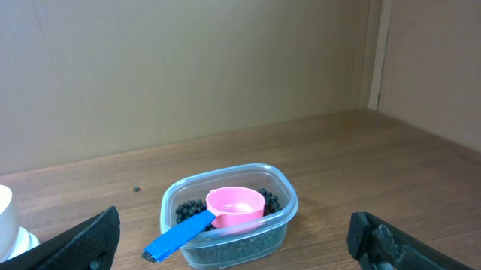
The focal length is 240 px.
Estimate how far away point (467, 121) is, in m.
0.476
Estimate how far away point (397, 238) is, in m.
0.071
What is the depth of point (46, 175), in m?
0.543
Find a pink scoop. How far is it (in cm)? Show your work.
Pixel: (236, 202)
Edge pixels: (208, 210), (265, 200)
Span in pixels = √((265 − 208)² + (210 − 200)²) = 58 px
True span ≈ 7.2 cm
Depth = focal length × true span ÷ span in pixels = 240 × 7.2 ÷ 58 = 29.8 cm
